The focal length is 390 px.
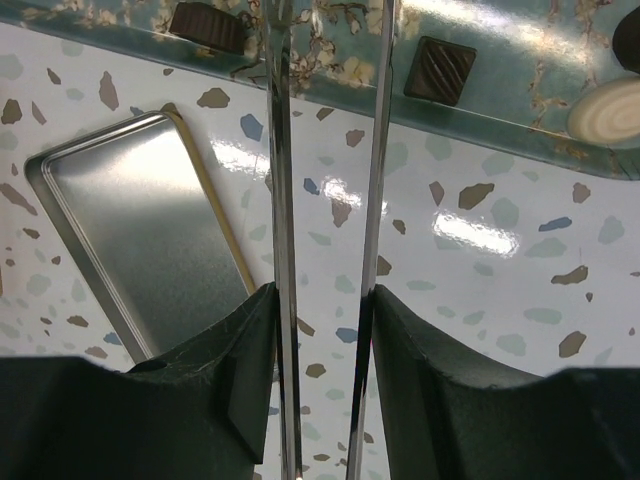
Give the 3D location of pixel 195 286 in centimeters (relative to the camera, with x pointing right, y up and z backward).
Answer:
(-9.2, -2.8, -27.3)

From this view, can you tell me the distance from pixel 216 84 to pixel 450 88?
0.123m

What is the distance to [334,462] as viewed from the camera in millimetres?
318

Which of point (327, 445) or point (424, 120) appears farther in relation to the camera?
point (327, 445)

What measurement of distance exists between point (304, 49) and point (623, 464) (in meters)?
0.203

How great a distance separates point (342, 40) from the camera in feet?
0.620

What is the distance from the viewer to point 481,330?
244 millimetres

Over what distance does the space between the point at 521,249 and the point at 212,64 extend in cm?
19.2

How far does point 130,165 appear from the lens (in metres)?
0.244

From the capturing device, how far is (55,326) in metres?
0.317

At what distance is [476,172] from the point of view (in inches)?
8.14

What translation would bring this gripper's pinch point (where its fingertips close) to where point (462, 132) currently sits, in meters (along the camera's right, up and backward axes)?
(0.065, 0.072, -0.036)

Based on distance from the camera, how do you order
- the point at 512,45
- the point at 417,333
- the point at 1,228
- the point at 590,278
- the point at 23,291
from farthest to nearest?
the point at 23,291 > the point at 1,228 > the point at 590,278 > the point at 512,45 > the point at 417,333

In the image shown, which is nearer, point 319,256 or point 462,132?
point 462,132

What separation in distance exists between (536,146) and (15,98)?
30.0 cm

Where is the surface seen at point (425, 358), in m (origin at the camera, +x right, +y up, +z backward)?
(0.019, -0.022, -0.078)

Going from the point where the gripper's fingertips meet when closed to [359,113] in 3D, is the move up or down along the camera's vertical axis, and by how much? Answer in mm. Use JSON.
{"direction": "up", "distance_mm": 82}

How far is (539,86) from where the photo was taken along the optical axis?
181 millimetres

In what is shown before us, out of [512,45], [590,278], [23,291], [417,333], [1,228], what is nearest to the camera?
[417,333]

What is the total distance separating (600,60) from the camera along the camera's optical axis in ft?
0.566

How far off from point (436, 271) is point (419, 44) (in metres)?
0.123

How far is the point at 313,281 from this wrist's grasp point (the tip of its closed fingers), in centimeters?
10.4

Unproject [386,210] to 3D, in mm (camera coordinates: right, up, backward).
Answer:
(33, 20, -224)

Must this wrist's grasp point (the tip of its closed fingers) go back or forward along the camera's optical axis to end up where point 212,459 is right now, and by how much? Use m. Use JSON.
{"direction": "back", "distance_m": 0.082}

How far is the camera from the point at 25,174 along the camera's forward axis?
248mm

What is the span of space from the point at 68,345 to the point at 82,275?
91 mm

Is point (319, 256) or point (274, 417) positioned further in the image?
point (274, 417)
